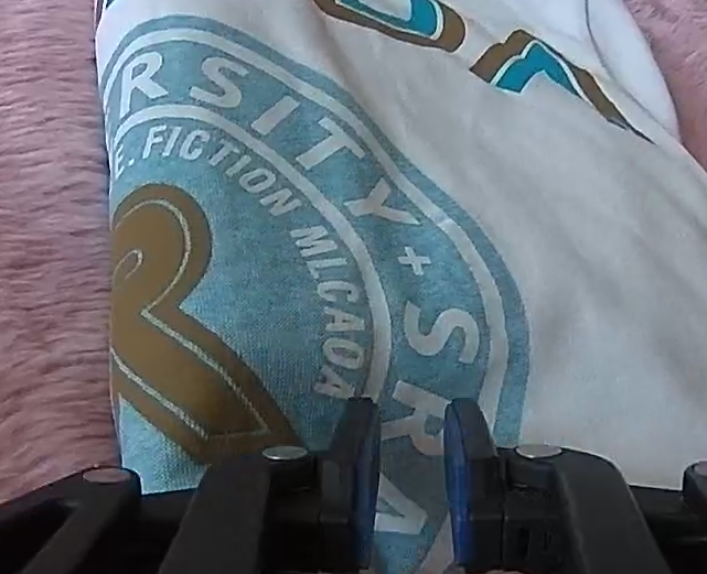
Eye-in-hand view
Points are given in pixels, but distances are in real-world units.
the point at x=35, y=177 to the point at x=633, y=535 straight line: 18 centimetres
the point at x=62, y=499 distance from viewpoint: 9 centimetres
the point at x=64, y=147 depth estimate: 22 centimetres
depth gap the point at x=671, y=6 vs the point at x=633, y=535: 48 centimetres
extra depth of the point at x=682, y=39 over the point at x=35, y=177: 29 centimetres
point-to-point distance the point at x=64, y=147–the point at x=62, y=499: 15 centimetres
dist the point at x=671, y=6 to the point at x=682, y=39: 7 centimetres
